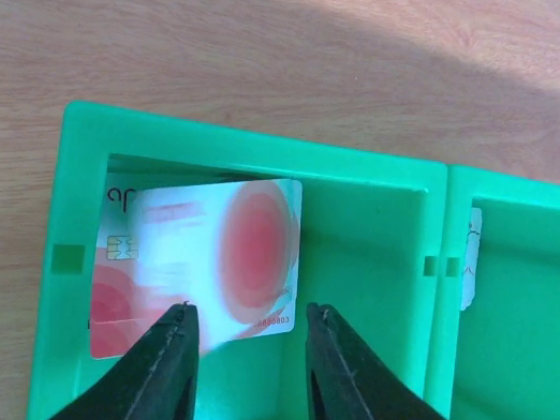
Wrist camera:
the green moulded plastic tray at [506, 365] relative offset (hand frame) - right by 14 centimetres; down by 12 centimetres; forward by 9 centimetres
